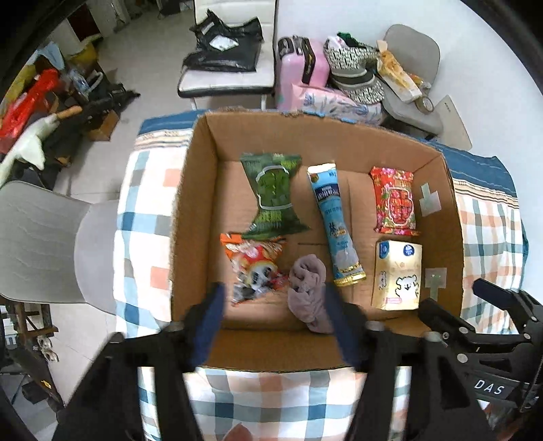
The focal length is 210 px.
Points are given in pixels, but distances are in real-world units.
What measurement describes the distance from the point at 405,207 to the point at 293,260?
19.3cm

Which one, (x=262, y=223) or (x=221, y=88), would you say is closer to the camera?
(x=262, y=223)

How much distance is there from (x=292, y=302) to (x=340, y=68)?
968 millimetres

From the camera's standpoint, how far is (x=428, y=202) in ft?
0.87

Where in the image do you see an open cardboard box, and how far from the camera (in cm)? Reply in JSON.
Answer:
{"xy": [200, 190], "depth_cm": 23.0}

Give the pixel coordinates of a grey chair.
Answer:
[44, 244]

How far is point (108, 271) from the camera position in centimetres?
53.6

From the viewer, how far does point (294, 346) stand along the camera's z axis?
20.4 centimetres

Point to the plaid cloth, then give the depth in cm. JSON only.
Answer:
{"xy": [149, 217], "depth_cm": 27.4}

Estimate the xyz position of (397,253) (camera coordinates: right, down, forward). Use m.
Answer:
(0.167, 0.032, 0.245)

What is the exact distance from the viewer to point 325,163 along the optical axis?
0.974 feet

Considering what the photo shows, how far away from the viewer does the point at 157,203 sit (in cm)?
27.9

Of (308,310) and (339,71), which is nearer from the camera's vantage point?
(308,310)

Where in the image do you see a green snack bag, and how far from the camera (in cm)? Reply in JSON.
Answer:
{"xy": [273, 193], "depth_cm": 24.1}

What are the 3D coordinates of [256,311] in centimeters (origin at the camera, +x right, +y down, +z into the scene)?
(-2.4, 10.9, 26.2)

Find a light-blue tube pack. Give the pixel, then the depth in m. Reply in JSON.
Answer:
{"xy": [336, 224], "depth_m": 0.273}

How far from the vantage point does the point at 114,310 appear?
0.53 meters

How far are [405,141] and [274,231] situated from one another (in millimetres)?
216

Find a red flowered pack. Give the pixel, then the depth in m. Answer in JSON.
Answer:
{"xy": [395, 202], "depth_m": 0.281}

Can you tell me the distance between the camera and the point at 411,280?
23.6 cm

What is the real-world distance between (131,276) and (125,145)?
4.397 ft

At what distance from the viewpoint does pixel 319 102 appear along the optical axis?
83.9cm

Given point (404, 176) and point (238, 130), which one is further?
point (404, 176)
